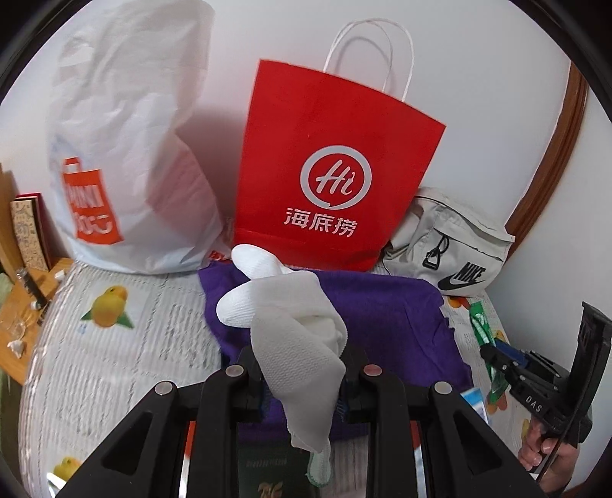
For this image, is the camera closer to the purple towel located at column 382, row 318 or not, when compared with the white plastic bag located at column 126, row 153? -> No
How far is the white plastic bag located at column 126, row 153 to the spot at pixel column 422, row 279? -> 44.4 centimetres
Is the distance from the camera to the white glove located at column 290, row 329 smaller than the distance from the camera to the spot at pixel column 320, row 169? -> Yes
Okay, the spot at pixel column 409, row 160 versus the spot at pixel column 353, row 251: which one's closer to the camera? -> The spot at pixel column 409, row 160
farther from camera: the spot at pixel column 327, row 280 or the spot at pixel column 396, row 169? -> The spot at pixel column 327, row 280
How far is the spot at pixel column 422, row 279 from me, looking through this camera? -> 37.4 centimetres
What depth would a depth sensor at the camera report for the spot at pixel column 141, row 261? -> 23.6 centimetres
